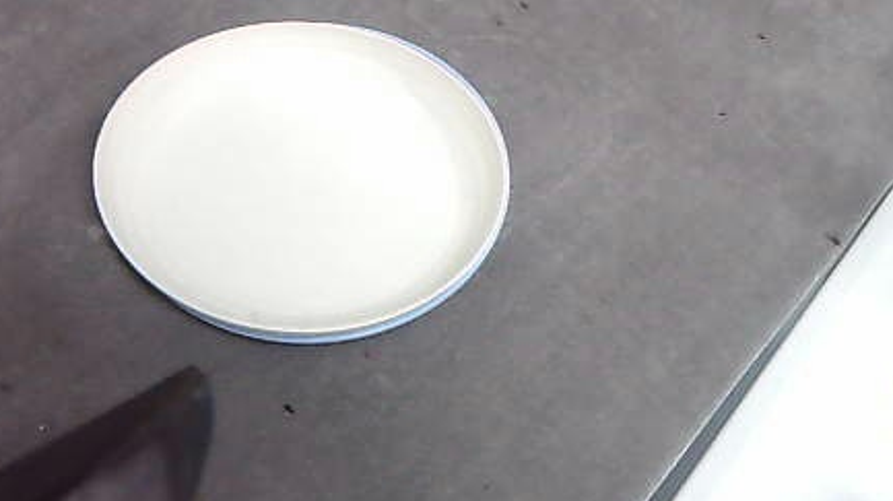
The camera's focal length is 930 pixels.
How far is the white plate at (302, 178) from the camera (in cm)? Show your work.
Real size ≈ 20.8 cm
Edges: (95, 182), (508, 182)
Size in pixels = 508 - 95 = 413 px
Distance from the camera = focal length × real size / size in pixels = 930 × 20.8 / 413 = 46.8 cm
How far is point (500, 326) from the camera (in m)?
0.485
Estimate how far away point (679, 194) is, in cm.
55.6
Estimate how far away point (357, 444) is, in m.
0.437
